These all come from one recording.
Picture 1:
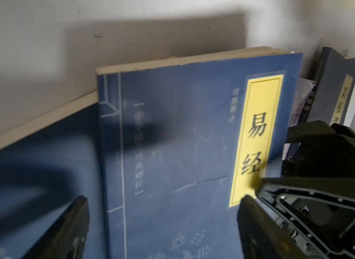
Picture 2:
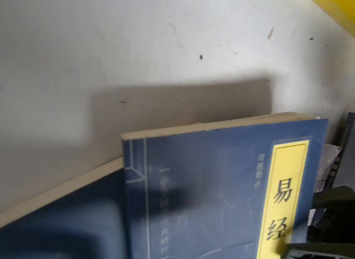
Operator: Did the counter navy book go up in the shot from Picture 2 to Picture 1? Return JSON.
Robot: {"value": "yes"}
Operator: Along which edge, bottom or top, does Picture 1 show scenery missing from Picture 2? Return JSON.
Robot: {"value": "bottom"}
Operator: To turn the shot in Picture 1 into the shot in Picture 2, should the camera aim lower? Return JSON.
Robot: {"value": "no"}
